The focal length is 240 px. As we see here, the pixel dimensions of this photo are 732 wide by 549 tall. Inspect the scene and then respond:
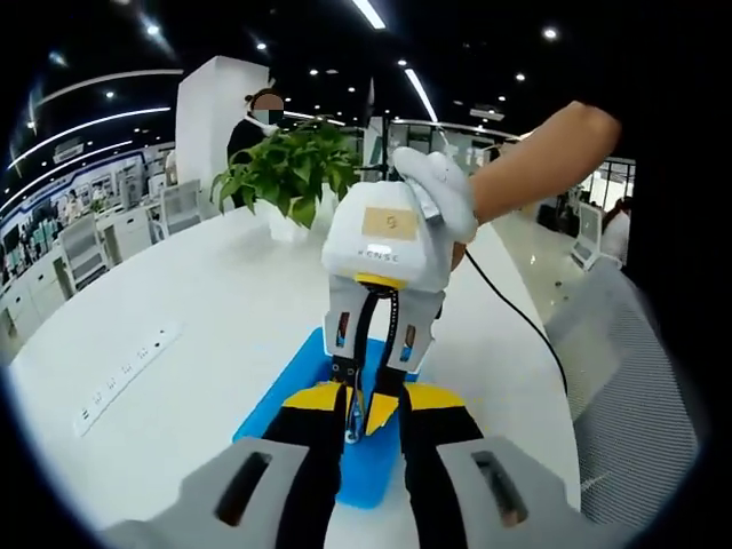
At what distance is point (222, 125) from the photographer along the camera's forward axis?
2.242 meters

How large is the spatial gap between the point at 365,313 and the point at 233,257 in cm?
51.4

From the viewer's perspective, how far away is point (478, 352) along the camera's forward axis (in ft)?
1.001

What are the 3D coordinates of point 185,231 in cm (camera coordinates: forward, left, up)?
(77.2, 76.3, 18.4)

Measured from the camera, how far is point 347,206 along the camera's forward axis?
11.9 centimetres

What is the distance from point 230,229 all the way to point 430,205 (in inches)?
33.71

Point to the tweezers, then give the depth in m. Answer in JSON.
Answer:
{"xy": [356, 414], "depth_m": 0.174}

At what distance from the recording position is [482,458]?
0.052 metres

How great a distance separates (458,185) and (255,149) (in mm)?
633

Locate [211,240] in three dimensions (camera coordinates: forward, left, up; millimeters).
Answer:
(665, 526, 117)

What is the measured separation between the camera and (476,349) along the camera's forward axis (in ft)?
1.020

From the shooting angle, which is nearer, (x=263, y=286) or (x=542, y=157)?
(x=542, y=157)

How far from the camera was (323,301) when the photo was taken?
1.334ft

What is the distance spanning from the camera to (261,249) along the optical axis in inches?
23.42

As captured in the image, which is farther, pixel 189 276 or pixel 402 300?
pixel 189 276

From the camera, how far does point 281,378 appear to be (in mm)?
201

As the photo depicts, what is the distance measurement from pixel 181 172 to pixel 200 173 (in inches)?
18.77

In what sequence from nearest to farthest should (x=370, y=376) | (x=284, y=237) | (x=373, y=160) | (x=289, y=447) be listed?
(x=289, y=447) → (x=370, y=376) → (x=284, y=237) → (x=373, y=160)
